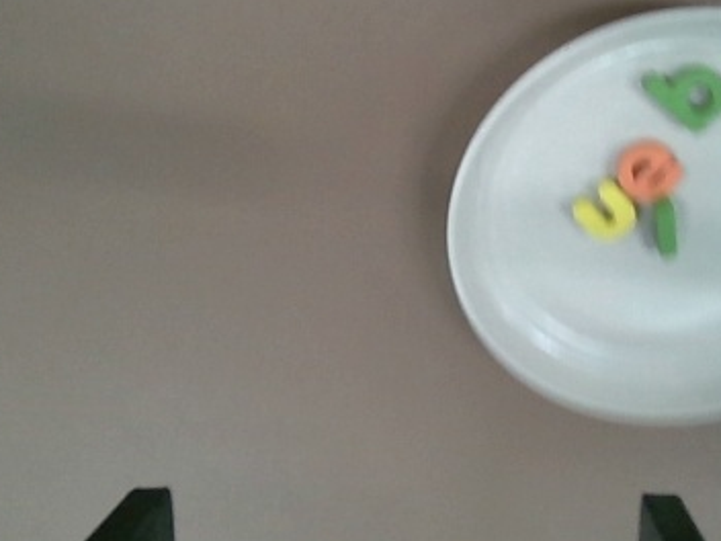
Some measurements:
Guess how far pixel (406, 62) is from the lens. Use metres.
Pixel (406, 62) sits about 0.329 m away.
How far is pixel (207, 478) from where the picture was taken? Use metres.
The depth is 0.483 m.
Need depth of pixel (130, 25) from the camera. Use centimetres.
34.4 cm from the camera.
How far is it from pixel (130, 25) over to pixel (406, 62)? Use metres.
Approximately 0.118 m.
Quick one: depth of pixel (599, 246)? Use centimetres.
35.3 cm.
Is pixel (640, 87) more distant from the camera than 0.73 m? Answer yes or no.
No.
